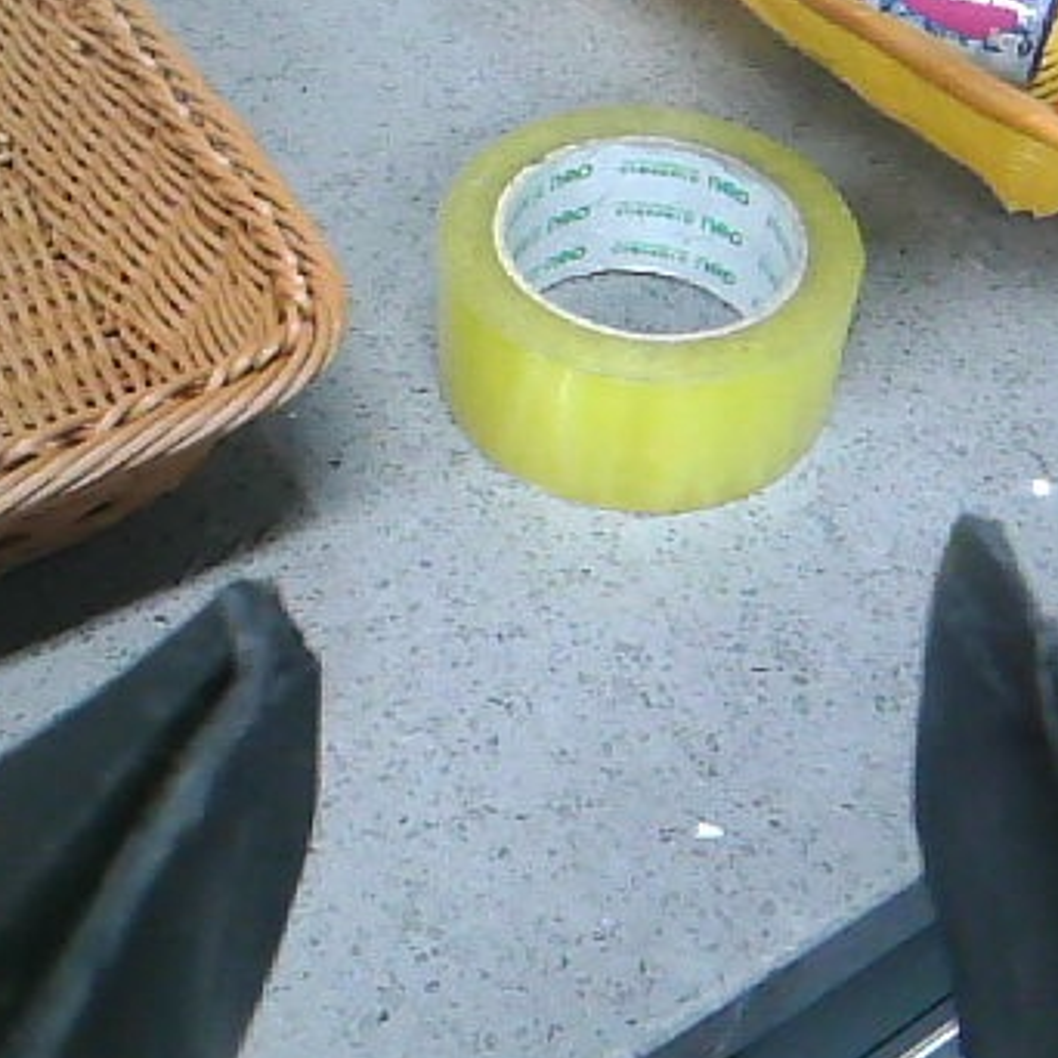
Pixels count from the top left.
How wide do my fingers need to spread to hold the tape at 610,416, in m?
0.102 meters
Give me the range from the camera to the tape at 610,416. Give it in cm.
36.2 centimeters
